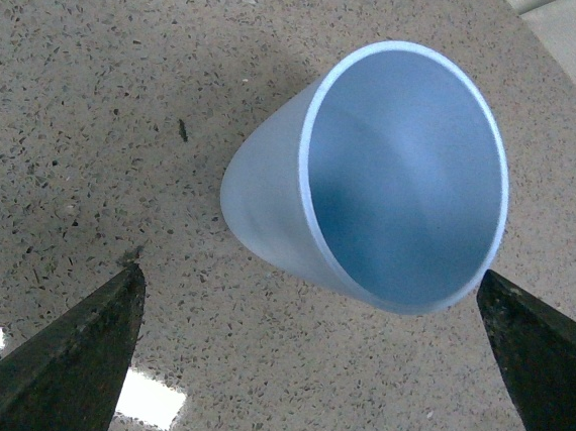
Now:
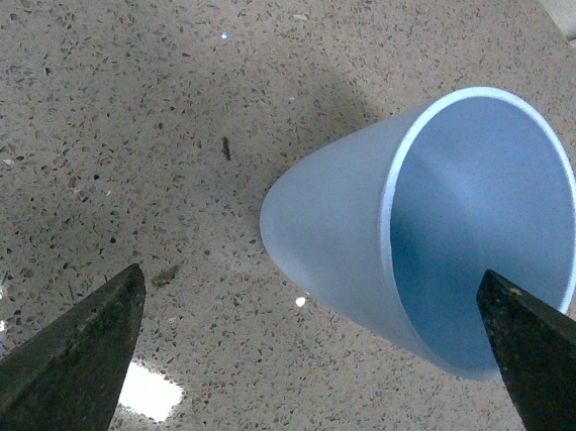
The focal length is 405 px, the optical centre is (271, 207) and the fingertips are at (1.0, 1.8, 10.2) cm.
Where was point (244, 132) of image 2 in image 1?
[199, 114]
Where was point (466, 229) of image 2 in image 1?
[411, 187]
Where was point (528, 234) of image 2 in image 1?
[463, 185]
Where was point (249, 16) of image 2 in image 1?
[197, 3]
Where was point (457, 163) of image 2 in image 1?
[395, 123]
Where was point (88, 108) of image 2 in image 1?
[42, 97]
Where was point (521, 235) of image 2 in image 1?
[458, 186]
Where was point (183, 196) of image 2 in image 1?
[142, 178]
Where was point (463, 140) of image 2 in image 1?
[394, 99]
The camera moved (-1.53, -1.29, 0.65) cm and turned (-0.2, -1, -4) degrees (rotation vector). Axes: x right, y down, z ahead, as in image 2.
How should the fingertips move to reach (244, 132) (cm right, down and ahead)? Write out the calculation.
Match in image 1: (199, 114)
Lens distortion: small
With the camera's turn undone = (199, 114) rotated by (0.2, 1, 4) degrees = (213, 108)
Parallax in x = 213 - 244 = -31 px
Pixels from centre = 213 - 271 = -58 px
Depth = (focal length · move right - pixels from centre · move ahead) / parallax = (405 · (-1.53) - (-58) · 0.65) / (-31) = (-619.65 - (-37.7)) / (-31) = -581.95 / (-31) = 18.8 cm
Right of the camera = (x - centre x) · depth / focal length = (244 - 271) · 18.8 / 405 = -1.3 cm
Down from the camera = (y - centre y) · depth / focal length = (132 - 207) · 18.8 / 405 = -3.5 cm
From the fingertips = (right, down, depth) - fingertips = (-1.3, -3.5, 18.8) - (1.0, 1.8, 10.2) = (-2.3, -5.3, 8.6) cm
Would the fingertips close on that exact spot? no
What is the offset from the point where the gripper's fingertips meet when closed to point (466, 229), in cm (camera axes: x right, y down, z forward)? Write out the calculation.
Match in image 1: (411, 187)
Lens distortion: small
With the camera's turn undone = (411, 187) rotated by (0.2, 1, 4) degrees = (420, 196)
Parallax in x = 420 - 466 = -46 px
Pixels from centre = 420 - 271 = 149 px
Depth = (focal length · move right - pixels from centre · move ahead) / parallax = (405 · (-1.53) - 149 · 0.65) / (-46) = (-619.65 - 96.85) / (-46) = -716.5 / (-46) = 15.6 cm
Right of the camera = (x - centre x) · depth / focal length = (466 - 271) · 15.6 / 405 = 7.5 cm
Down from the camera = (y - centre y) · depth / focal length = (229 - 207) · 15.6 / 405 = 0.8 cm
From the fingertips = (right, down, depth) - fingertips = (7.5, 0.8, 15.6) - (1.0, 1.8, 10.2) = (6.5, -1.0, 5.4) cm
Would the fingertips close on that exact spot? no
